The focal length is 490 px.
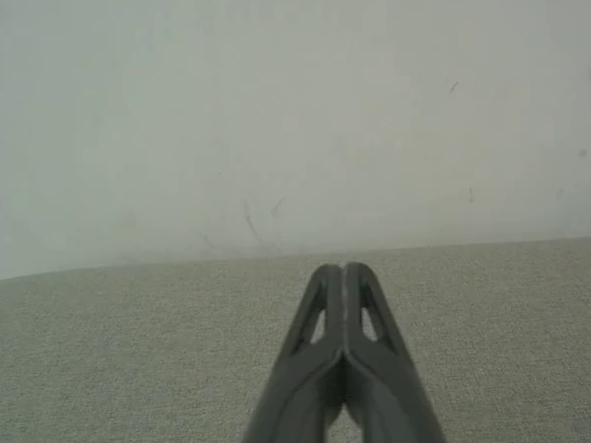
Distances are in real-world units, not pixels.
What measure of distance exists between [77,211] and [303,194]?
0.887 feet

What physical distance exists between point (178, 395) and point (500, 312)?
0.225 metres

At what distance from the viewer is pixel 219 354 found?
0.346m

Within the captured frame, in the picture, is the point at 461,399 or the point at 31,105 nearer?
the point at 461,399

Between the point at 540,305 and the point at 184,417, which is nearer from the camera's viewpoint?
the point at 184,417

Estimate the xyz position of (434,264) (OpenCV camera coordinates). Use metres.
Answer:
(0.122, 0.038, 0.417)

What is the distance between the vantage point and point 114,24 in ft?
1.655

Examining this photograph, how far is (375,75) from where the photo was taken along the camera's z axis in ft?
1.664

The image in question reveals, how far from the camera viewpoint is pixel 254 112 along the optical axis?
0.539 m

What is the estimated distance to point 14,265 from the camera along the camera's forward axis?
0.663 meters

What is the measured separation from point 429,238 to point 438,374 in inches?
12.96

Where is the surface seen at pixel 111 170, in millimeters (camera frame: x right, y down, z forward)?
(-207, -59, 588)

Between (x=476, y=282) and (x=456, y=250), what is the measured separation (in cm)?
5.9

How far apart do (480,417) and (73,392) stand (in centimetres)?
25.6

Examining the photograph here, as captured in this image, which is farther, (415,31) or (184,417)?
(415,31)

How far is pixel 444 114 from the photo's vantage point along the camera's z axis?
0.521 metres

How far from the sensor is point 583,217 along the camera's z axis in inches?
22.64

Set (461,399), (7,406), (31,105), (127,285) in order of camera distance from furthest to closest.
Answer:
(31,105) > (127,285) > (7,406) > (461,399)

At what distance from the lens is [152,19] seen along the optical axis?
19.64 inches

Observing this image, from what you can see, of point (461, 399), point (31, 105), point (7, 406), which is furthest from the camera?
point (31, 105)

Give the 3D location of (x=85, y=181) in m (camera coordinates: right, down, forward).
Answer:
(-0.239, -0.047, 0.597)

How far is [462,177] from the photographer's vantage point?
560 millimetres

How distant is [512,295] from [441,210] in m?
0.237
